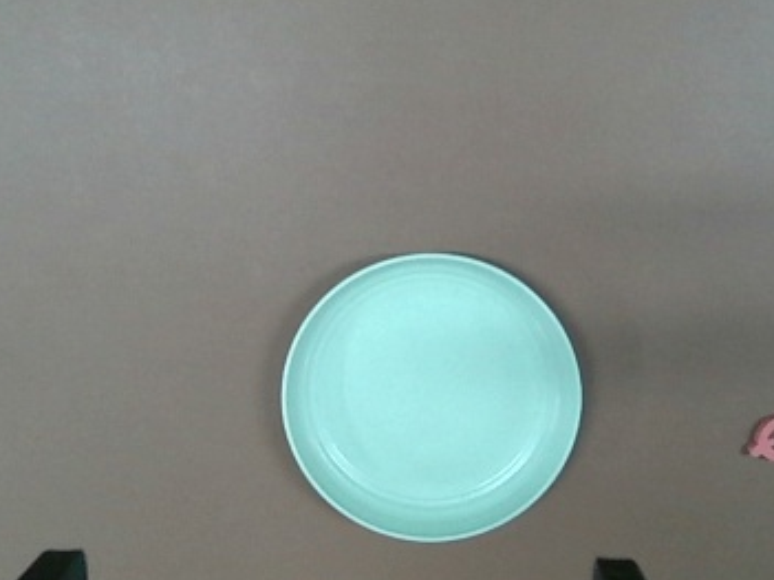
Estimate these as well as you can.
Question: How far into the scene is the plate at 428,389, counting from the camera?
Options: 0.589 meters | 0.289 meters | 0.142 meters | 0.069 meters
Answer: 0.589 meters

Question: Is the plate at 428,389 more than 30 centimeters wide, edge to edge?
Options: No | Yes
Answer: No

